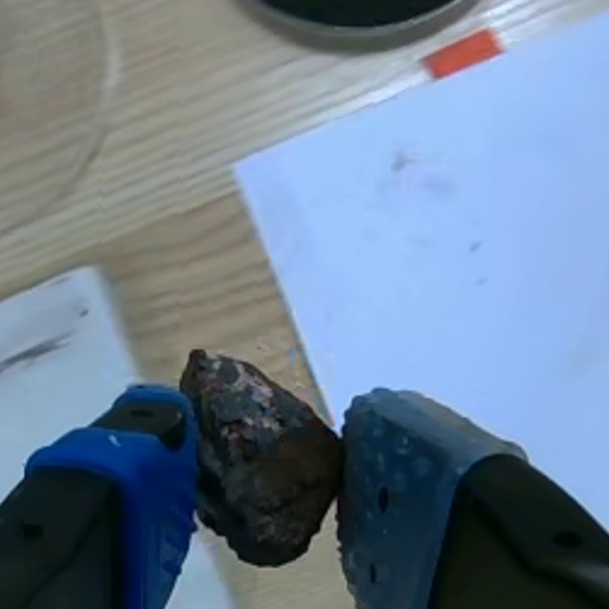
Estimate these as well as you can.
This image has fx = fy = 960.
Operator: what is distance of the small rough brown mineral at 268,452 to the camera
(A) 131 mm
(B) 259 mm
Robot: (A)
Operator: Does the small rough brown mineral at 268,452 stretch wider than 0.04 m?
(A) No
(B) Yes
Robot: (A)
